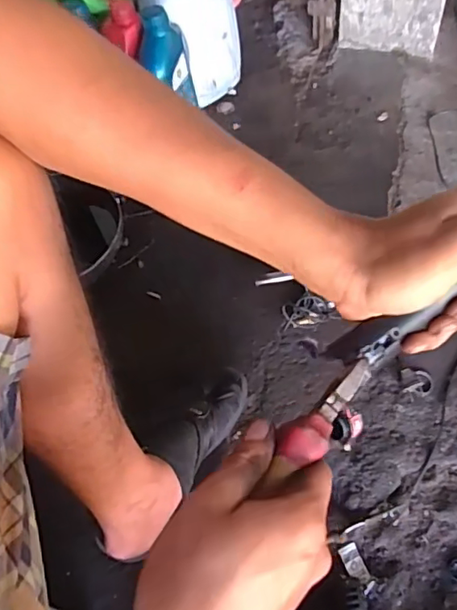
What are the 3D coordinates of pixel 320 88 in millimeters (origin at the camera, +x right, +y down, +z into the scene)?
(206, -458, 1159)

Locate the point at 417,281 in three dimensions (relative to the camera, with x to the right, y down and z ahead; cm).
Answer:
(10.1, -1.2, 27.0)

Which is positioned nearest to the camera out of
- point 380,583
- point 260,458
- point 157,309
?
point 260,458

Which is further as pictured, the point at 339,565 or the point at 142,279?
the point at 142,279

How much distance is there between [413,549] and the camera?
0.66 meters

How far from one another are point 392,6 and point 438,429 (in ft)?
2.92

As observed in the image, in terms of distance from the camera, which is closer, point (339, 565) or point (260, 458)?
point (260, 458)

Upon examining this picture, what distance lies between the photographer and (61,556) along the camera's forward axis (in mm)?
714

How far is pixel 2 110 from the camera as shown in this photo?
330mm

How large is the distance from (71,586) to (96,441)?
0.32 m

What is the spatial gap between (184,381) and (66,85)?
0.53 metres

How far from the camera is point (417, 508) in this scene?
687 mm

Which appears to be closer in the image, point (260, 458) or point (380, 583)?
point (260, 458)

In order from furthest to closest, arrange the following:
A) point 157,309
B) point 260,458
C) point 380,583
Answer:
point 157,309 > point 380,583 > point 260,458

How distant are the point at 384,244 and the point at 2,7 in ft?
0.77

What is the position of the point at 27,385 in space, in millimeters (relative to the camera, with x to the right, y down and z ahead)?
(-143, 62, 420)

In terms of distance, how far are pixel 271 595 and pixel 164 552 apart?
0.179 feet

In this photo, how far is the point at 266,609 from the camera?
242 mm

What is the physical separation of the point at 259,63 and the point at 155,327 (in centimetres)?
70.9

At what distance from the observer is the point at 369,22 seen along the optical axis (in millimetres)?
1157

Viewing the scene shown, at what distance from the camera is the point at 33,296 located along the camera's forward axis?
1.240 feet

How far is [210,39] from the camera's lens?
1115 mm

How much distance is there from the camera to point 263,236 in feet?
1.00
